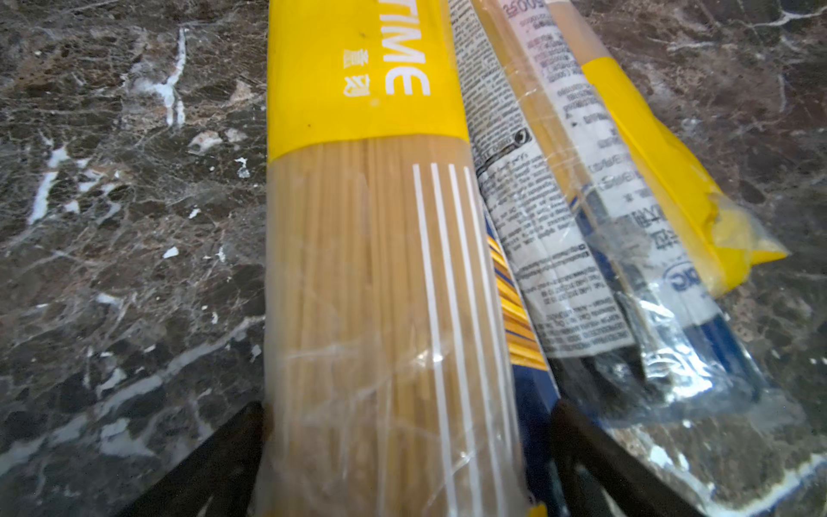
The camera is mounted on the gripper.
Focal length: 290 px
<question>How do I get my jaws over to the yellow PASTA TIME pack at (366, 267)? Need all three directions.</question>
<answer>left by 11 millimetres / up by 45 millimetres / forward by 13 millimetres</answer>
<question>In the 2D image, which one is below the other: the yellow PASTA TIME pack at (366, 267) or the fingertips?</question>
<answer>the fingertips</answer>
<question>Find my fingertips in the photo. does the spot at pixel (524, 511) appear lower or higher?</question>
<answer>lower</answer>
